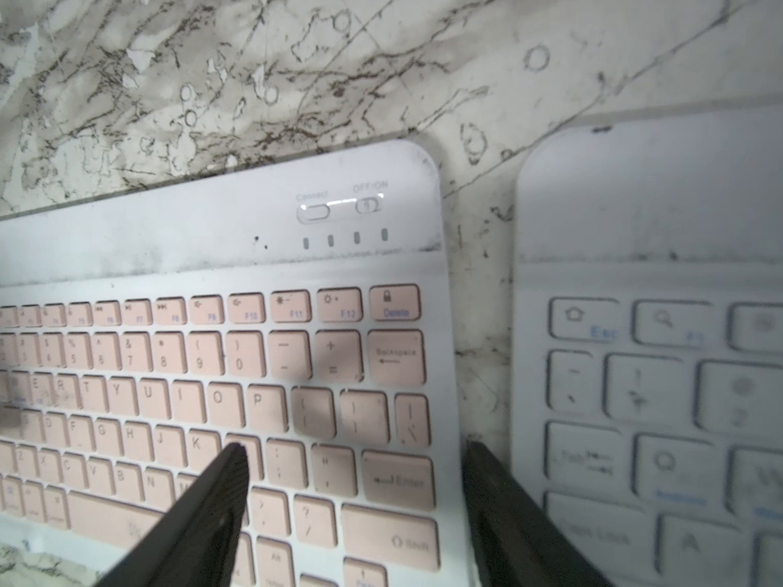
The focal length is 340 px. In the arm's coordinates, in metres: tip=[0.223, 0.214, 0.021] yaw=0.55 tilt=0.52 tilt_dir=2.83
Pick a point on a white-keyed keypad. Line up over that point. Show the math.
White-keyed keypad: at (702, 398)
Spot straight below the gripper: (368, 452)
Gap right in the image ~ 0.077 m
Gap up in the image ~ 0.027 m
Image right, in the arm's axes = (cos(yaw), sin(yaw)) = (cos(0.55), sin(0.55)) = (0.853, 0.523)
Image up, in the arm's axes = (-sin(yaw), cos(yaw)) = (-0.523, 0.853)
Move = gap right * image right + gap up * image up = 0.077 * (0.853, 0.523) + 0.027 * (-0.523, 0.853) = (0.052, 0.063) m
New position = tip + move = (0.223, 0.214) + (0.052, 0.063) = (0.275, 0.277) m
Length of the move = sqrt(0.052**2 + 0.063**2) = 0.082 m
Lined up to begin with (within 0.02 m)? 0.082 >= 0.02, so no
